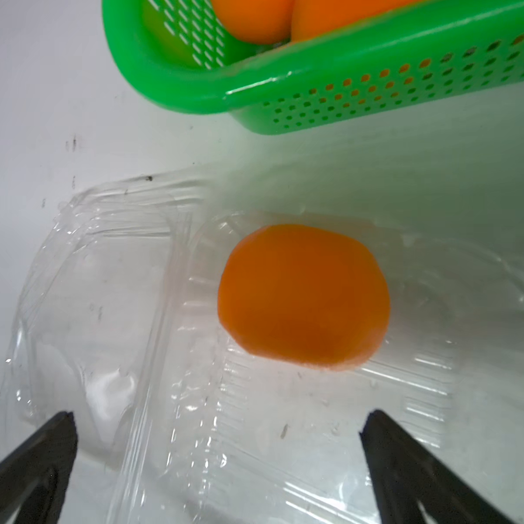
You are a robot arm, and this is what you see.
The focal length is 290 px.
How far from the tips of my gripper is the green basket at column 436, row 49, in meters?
About 0.128 m straight-line.
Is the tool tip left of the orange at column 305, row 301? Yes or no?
yes
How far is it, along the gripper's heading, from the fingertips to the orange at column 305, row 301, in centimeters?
3.1 cm in the pointing direction.
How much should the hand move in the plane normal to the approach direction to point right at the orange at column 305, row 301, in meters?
You'd move 0.032 m right and 0.025 m up.
